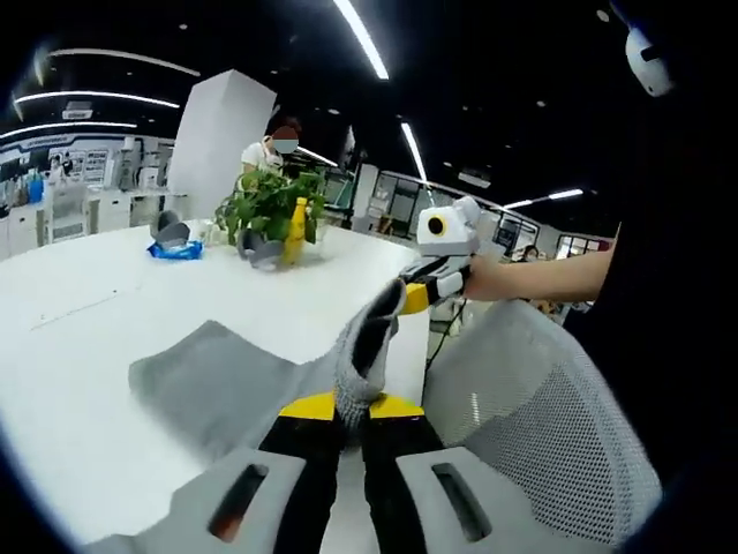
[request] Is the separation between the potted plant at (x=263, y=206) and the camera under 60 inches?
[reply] yes
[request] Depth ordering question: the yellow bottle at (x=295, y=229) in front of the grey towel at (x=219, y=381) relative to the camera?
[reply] no
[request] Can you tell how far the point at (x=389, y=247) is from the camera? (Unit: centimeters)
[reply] 156.3 centimeters
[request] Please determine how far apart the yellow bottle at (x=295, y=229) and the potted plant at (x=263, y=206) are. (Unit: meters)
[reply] 0.126 meters
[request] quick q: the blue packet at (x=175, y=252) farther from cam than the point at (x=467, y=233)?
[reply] yes
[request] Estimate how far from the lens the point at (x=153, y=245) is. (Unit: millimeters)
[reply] 506 millimeters
